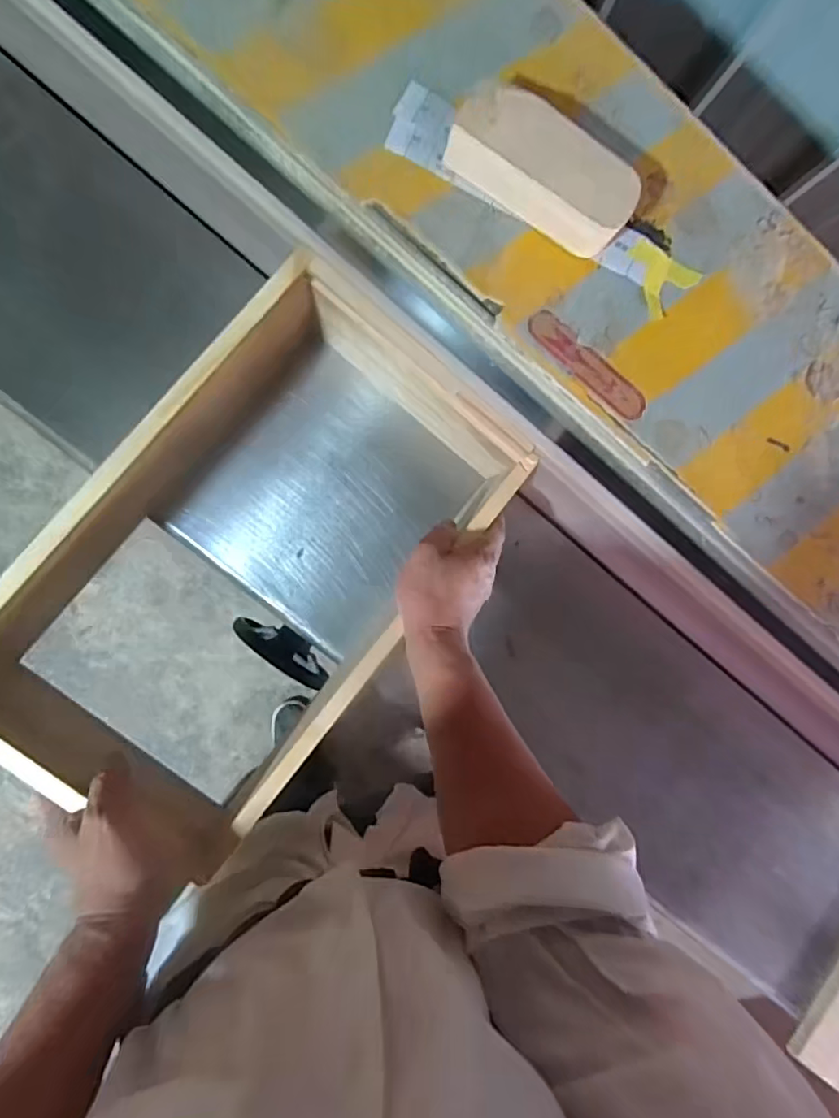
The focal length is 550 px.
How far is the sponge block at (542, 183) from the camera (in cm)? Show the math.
Endpoints: (456, 108), (624, 226)
Real size ~ 13.0 cm
Size in pixels = sqrt((624 - 456)**2 + (226 - 108)**2) = 205 px
Distance = focal length * real size / size in pixels = 550 * 13.0 / 205 = 34.9 cm
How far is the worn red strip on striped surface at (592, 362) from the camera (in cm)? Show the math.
Endpoints: (529, 317), (641, 416)
Real size ~ 10.1 cm
Size in pixels = sqrt((641 - 529)**2 + (416 - 317)**2) = 149 px
Distance = focal length * real size / size in pixels = 550 * 10.1 / 149 = 37.3 cm
